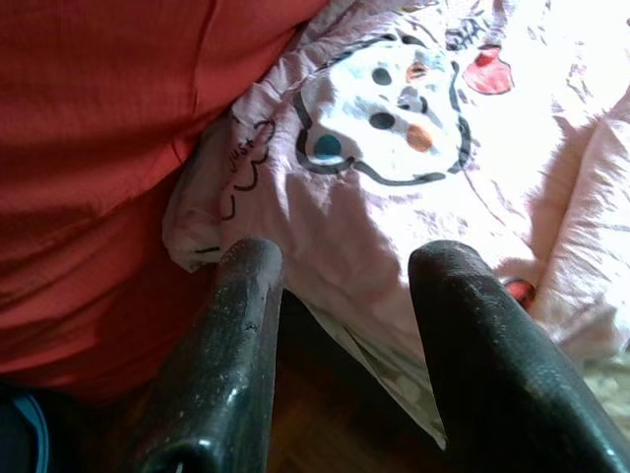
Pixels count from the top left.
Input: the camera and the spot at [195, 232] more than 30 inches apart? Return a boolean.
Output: False
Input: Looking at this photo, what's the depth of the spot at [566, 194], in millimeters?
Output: About 351 millimeters.
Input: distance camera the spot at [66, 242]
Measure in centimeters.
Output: 36.7 centimeters.
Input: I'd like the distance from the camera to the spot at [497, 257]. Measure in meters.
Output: I'd estimate 0.313 meters.
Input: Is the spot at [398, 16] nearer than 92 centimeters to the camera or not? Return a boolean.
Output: True
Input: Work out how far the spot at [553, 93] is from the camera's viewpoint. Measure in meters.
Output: Approximately 0.431 meters.
